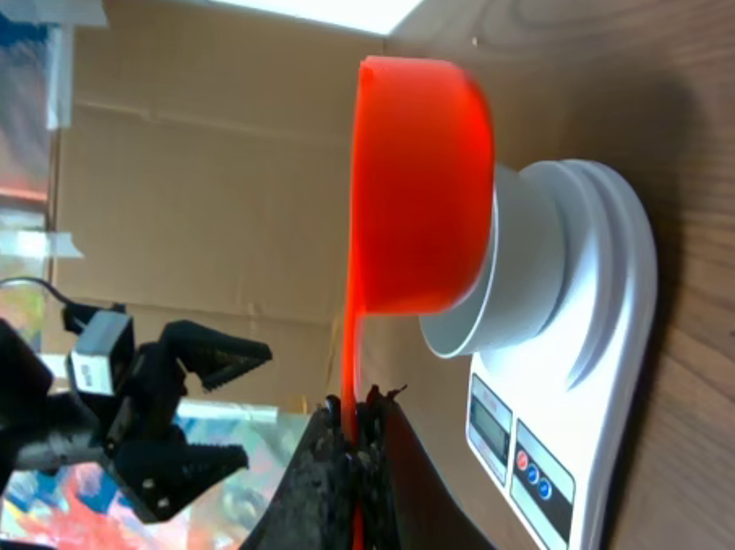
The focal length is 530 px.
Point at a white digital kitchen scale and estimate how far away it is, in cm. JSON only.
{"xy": [554, 382], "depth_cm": 27.9}
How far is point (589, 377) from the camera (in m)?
0.265
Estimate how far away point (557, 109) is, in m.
0.373
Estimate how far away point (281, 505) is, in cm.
6.5
